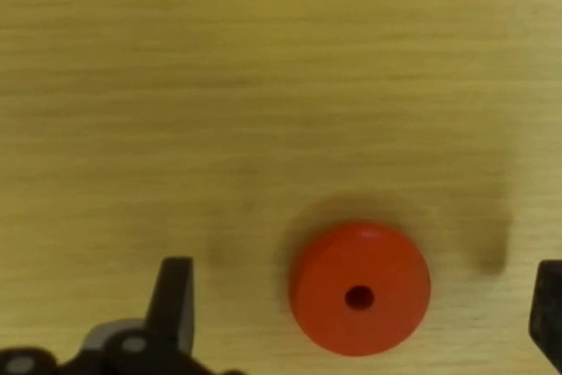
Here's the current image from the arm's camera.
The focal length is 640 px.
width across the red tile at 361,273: 3.7 centimeters.
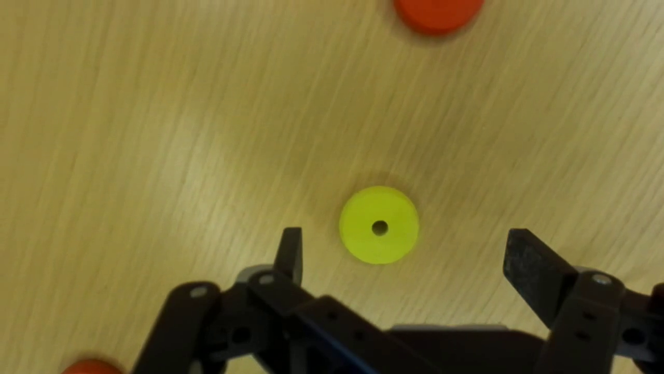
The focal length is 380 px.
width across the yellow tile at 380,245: 3.6 centimeters.
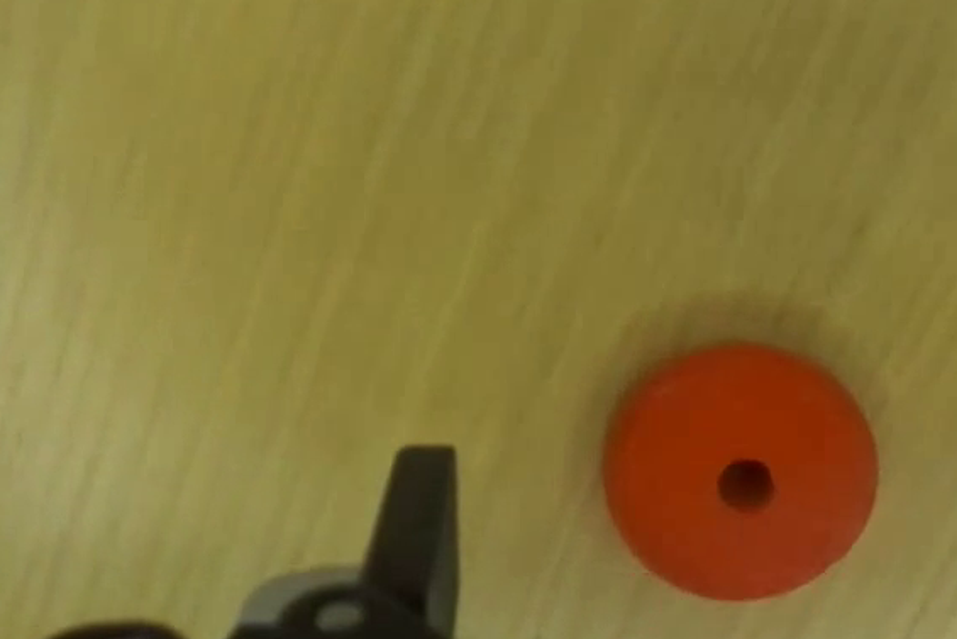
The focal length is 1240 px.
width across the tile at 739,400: 3.7 centimeters.
